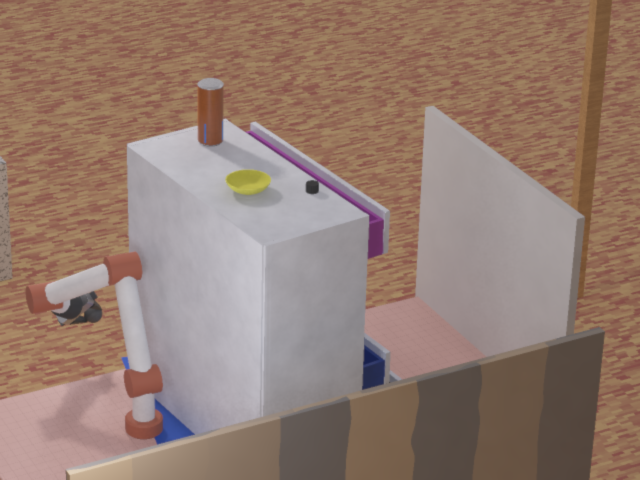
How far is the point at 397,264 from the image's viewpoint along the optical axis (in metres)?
6.462

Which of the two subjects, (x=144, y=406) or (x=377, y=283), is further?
(x=377, y=283)

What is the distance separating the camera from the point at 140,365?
13.919 feet

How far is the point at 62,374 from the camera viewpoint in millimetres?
5840

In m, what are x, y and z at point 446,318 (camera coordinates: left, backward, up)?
(-0.291, -4.750, -0.181)

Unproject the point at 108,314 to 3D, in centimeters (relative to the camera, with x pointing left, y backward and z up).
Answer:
(62.9, -614.3, -22.2)

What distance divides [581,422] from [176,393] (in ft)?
2.781

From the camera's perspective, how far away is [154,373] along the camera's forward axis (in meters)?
4.247

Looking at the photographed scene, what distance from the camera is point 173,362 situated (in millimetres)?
4313

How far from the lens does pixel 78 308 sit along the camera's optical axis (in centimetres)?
442.5

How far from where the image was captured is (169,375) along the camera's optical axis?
14.254ft

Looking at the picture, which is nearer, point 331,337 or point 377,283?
point 331,337

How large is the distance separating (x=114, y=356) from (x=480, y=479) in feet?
6.415

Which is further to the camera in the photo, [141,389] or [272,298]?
[141,389]

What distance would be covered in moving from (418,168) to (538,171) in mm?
411

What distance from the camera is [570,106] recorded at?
755.8cm

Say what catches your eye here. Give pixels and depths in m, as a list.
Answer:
- bowl (248, 181): 4.097 m

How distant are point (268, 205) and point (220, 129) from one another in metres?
0.288
